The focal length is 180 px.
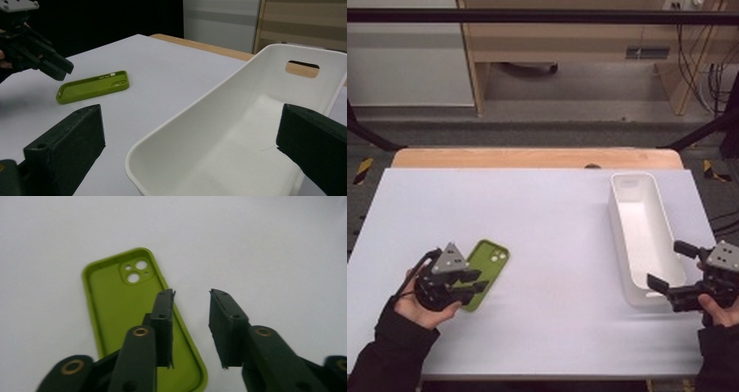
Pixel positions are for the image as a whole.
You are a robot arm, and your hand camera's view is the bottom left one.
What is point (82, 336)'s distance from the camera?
0.162 meters

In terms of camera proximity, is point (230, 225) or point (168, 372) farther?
point (230, 225)

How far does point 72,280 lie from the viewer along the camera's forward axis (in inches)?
7.51

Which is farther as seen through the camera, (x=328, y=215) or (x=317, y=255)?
(x=328, y=215)

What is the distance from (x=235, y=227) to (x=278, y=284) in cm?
9.0

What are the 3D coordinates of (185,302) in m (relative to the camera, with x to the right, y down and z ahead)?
(0.011, 0.008, 0.176)

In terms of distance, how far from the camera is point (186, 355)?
152 mm

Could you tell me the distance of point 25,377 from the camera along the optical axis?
147 millimetres

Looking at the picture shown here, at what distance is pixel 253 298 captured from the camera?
0.177m

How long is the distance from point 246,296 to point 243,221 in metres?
0.110

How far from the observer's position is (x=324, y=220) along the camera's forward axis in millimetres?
226

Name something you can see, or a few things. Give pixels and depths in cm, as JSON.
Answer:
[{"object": "green phone case", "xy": [120, 313], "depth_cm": 17.0}]

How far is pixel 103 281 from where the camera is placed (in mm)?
186

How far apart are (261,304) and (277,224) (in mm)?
121

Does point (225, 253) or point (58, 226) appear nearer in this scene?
point (225, 253)

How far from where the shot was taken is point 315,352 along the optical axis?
152mm

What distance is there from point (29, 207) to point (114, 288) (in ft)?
0.640

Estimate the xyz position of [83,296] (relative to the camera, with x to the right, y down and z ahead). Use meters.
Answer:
(-0.092, 0.003, 0.181)
